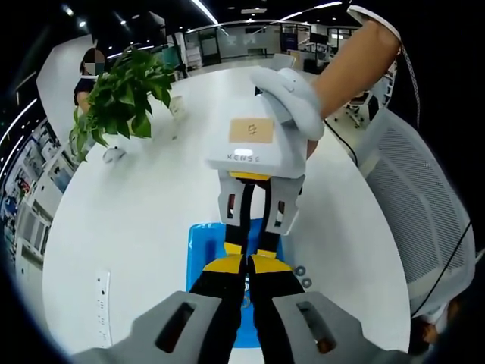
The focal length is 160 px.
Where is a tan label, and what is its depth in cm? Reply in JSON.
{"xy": [251, 130], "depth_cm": 8.8}
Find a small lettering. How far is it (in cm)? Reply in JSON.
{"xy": [244, 158], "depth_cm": 8.9}
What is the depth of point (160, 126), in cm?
55.8
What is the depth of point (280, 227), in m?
0.157
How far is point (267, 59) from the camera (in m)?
4.444
